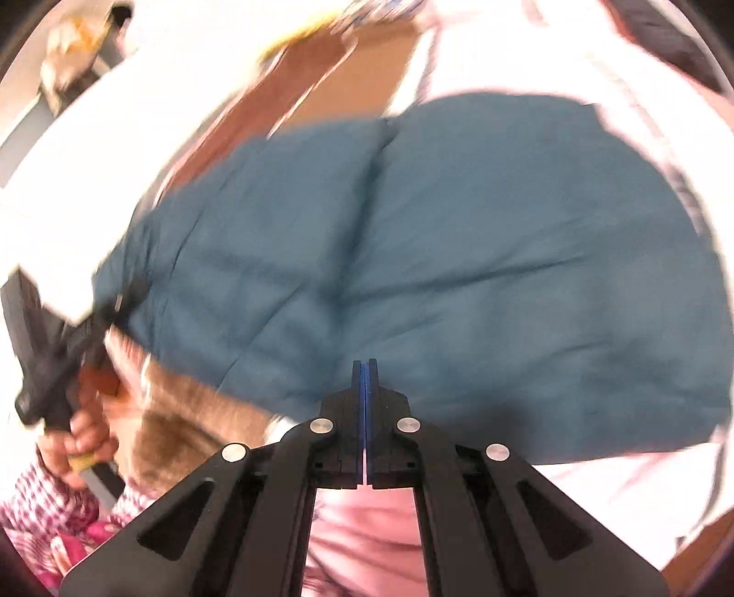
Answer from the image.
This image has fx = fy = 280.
Range to pixel (x=190, y=381)?
=> 30 centimeters
For this image, is pixel (x=404, y=278) less than 30 centimeters away from the camera?
=> yes
Please report the distance between the lens and pixel (x=230, y=151).
=> 59 centimeters
What's the camera depth reading for pixel (x=175, y=183)?
=> 58 centimeters
Which of these is closer to the viewer: pixel (x=425, y=273) or pixel (x=428, y=465)?
=> pixel (x=428, y=465)
